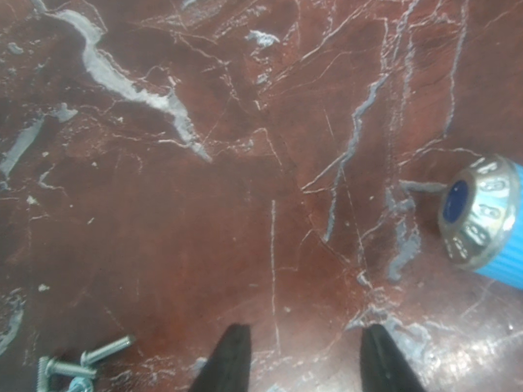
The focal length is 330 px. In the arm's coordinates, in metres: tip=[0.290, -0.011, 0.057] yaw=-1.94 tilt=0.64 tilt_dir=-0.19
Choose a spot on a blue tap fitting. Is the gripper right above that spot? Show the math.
Blue tap fitting: at (518, 231)
Going straight down, the gripper lands at: (320, 298)
Error right in the picture ≈ 0.063 m
Error up in the picture ≈ 0.029 m
Picture right, in the arm's axes = (cos(yaw), sin(yaw)) = (cos(-1.94), sin(-1.94)) = (-0.361, -0.933)
Picture up, in the arm's axes = (-sin(yaw), cos(yaw)) = (0.933, -0.361)
Move = error right * picture right + error up * picture up = 0.063 * (-0.361, -0.933) + 0.029 * (0.933, -0.361) = (0.004, -0.069) m
Goal = tip + move = (0.290, -0.011) + (0.004, -0.069) = (0.294, -0.080) m
Length of the move = sqrt(0.004^2 + (-0.069)^2) = 0.069 m
Lined up (within 0.02 m)? 0.069 >= 0.02, so no
